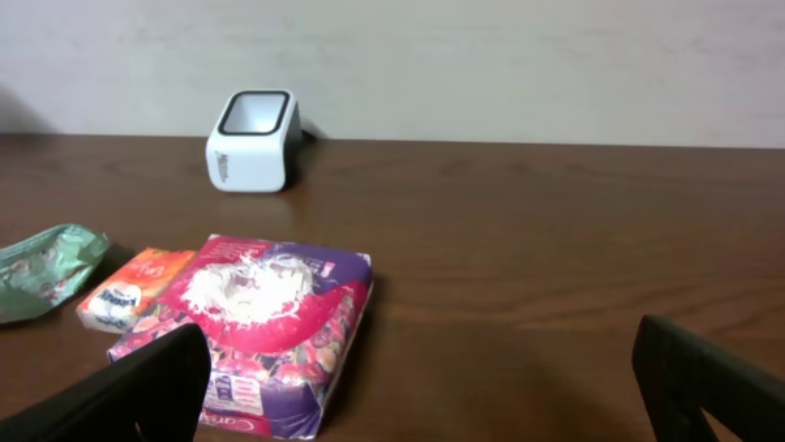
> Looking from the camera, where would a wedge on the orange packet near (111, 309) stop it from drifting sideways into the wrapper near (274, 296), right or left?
right
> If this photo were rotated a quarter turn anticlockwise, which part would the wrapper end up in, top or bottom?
bottom
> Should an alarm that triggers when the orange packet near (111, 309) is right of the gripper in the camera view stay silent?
yes
